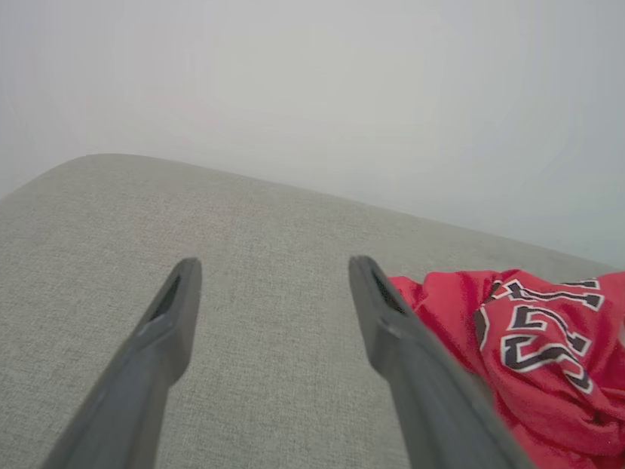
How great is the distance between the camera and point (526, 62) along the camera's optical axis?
22.89 inches

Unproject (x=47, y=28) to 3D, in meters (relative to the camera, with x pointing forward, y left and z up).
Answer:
(0.503, 0.403, 0.314)

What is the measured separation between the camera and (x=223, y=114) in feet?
1.951

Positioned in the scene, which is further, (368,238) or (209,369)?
(368,238)

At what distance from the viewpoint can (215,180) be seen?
1.474 feet

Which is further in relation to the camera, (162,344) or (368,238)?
(368,238)

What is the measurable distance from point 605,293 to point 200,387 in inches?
11.10

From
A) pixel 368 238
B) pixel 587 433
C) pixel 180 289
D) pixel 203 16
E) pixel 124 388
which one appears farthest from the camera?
pixel 203 16

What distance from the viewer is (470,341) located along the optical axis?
0.285m

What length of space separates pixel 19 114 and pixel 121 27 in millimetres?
249

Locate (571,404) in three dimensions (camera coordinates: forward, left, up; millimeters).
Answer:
(234, -153, -101)

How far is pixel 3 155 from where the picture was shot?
61.4 centimetres

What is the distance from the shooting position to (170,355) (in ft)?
0.254

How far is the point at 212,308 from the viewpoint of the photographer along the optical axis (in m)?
0.284

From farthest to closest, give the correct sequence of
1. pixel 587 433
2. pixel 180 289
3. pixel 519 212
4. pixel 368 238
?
pixel 519 212
pixel 368 238
pixel 587 433
pixel 180 289

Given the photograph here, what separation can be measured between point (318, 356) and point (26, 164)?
0.674 meters

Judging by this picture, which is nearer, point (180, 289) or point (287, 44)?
point (180, 289)

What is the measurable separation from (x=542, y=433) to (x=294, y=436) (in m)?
0.148

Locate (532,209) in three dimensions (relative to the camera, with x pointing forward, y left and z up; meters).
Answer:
(0.736, -0.417, 0.049)

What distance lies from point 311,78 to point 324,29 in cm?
7.3

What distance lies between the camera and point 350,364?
270 millimetres

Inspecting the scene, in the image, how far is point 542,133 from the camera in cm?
65.0

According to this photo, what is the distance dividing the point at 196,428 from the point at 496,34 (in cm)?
63.4
